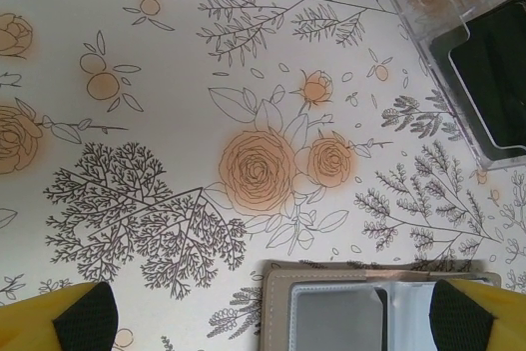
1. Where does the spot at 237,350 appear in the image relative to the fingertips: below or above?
below
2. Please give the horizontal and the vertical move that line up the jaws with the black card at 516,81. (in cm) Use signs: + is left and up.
-13.6, +1.6
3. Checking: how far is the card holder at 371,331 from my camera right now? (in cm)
19.4
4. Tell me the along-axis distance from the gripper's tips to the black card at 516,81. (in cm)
14.0
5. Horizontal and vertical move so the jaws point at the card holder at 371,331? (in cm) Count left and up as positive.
-5.2, -9.2
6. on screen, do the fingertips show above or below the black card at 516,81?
below
